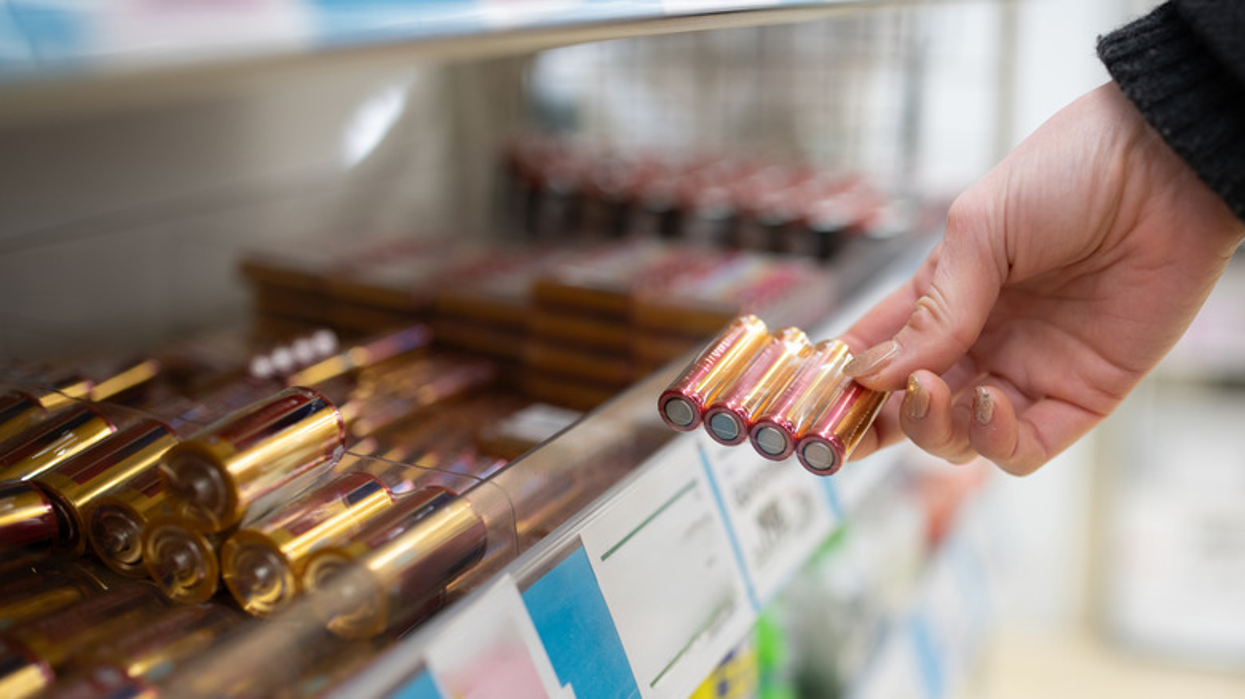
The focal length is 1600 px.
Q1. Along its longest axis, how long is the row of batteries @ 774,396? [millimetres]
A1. close to 53 millimetres

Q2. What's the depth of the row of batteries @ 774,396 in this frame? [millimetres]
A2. Estimated at 422 millimetres.

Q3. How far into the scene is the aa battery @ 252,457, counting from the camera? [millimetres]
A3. Close to 374 millimetres.

